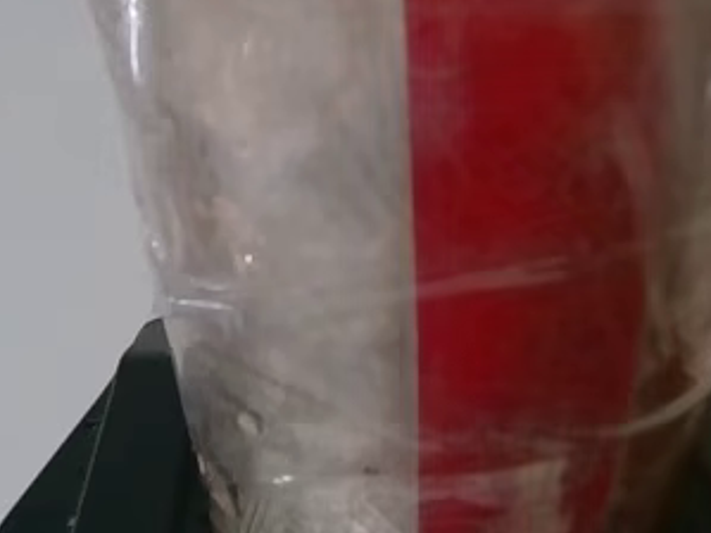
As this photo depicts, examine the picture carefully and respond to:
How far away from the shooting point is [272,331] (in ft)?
0.202

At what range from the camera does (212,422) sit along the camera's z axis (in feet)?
0.217

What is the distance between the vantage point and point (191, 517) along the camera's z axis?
6.6 cm

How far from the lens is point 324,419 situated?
0.204 ft

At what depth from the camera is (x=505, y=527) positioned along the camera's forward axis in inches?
2.52

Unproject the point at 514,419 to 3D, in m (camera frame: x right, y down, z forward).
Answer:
(0.010, 0.010, 0.061)

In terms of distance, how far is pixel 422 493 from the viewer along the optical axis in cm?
6.3

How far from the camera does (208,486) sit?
0.068 metres

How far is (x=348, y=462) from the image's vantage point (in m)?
0.063

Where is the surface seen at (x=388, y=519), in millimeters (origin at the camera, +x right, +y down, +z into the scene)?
(2, 17, 64)

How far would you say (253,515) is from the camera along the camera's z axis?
0.220 feet
